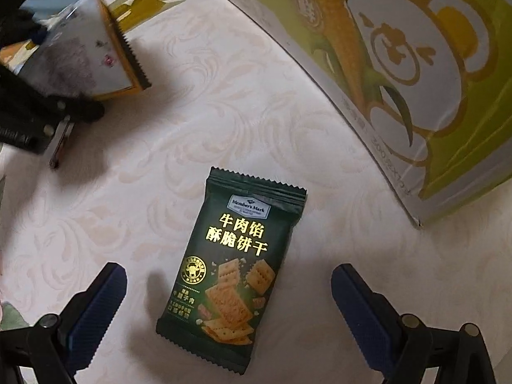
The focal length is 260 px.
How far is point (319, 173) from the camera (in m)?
0.13
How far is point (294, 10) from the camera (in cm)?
10.7
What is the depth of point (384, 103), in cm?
8.6
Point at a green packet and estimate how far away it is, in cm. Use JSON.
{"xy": [247, 216], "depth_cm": 12.4}
